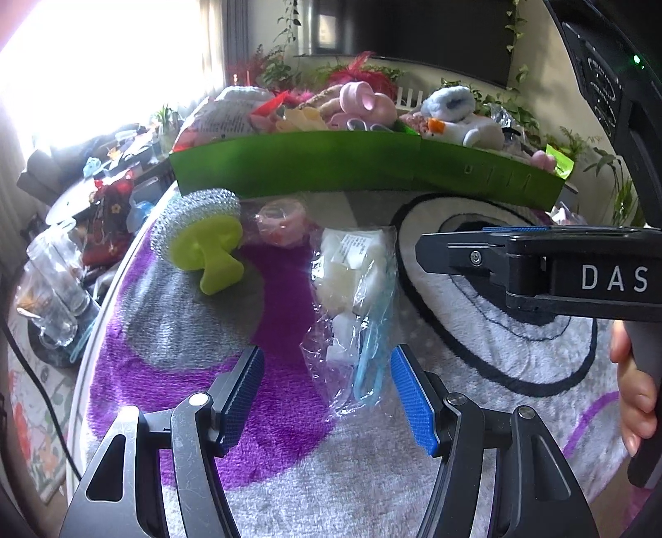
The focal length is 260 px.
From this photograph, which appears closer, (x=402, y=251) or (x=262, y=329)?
(x=262, y=329)

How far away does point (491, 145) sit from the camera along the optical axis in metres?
0.257

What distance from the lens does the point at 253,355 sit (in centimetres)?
10.5

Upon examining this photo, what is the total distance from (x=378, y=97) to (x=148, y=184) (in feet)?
2.343

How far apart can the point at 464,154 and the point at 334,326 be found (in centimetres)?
25.8

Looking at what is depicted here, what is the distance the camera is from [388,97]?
26.8 cm

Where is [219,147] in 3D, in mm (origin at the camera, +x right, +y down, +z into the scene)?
(-106, -131, 208)

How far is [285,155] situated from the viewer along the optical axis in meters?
0.229

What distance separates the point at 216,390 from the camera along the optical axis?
0.261 feet

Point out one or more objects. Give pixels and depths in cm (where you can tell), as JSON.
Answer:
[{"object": "clear plastic bag", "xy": [352, 298]}, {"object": "lime green handle", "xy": [202, 235], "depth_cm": 15.2}]

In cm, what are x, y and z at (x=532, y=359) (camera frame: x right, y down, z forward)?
(15.1, 5.7, 13.9)

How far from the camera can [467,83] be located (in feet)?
3.295

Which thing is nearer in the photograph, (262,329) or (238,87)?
(262,329)

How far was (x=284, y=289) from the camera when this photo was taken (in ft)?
0.585

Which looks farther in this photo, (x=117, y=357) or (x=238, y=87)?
(x=238, y=87)

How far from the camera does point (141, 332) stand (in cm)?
14.5

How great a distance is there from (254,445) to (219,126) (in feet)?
0.873

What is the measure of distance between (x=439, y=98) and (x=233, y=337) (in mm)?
367
